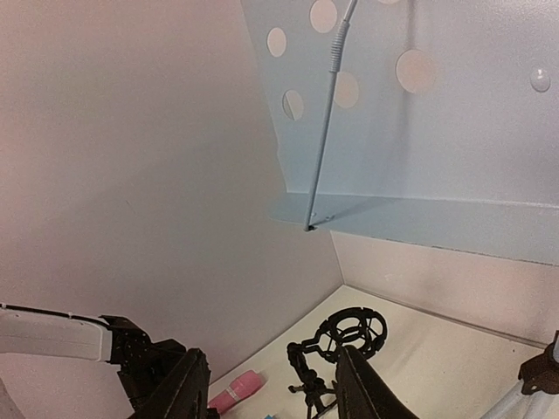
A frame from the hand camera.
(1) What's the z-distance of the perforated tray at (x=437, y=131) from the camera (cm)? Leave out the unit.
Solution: 11.4
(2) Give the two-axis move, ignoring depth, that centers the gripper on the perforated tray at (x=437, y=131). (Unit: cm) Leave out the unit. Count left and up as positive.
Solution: -7.2, 6.8
